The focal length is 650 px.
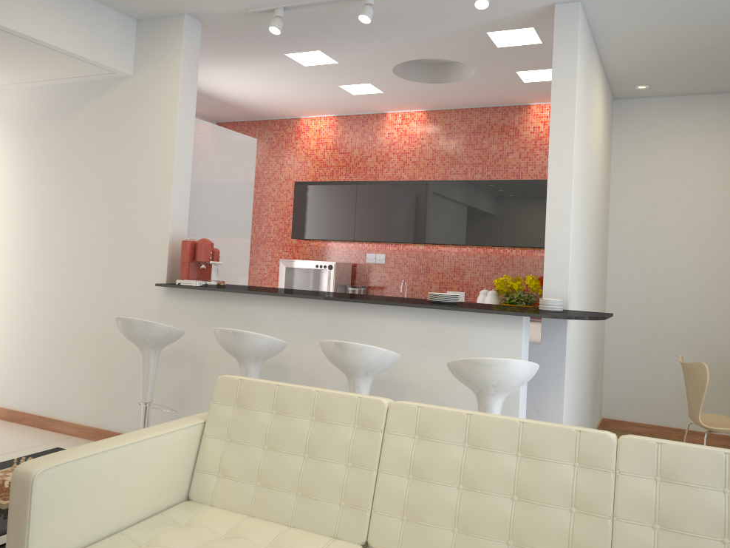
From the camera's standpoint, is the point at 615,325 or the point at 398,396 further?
the point at 615,325

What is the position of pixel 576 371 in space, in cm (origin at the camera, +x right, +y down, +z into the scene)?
(147, 68, 460)

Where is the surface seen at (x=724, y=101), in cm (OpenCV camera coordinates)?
(330, -158, 594)

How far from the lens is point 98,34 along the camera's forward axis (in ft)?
15.0

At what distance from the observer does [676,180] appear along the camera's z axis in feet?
20.0

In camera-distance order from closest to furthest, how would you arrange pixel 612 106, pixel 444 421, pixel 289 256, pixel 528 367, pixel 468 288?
pixel 444 421, pixel 528 367, pixel 612 106, pixel 468 288, pixel 289 256

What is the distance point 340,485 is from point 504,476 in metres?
0.59

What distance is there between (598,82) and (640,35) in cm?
54

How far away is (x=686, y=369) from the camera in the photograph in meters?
4.63

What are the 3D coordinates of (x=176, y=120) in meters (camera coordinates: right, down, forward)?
(-1.37, -1.12, 4.70)

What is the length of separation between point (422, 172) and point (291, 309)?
3.42 metres

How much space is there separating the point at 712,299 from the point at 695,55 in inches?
87.9

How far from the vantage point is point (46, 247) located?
525cm

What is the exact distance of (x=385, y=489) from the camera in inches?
92.0

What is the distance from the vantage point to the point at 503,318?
367 cm

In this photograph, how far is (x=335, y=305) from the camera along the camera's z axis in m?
4.12

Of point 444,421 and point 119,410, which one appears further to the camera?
point 119,410

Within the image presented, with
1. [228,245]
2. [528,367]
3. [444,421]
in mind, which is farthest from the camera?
[228,245]

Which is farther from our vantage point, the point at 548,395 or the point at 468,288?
the point at 468,288

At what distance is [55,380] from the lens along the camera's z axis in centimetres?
517

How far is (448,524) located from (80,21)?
4077 millimetres

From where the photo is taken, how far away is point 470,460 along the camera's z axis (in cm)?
225

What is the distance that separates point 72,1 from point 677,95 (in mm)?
5265
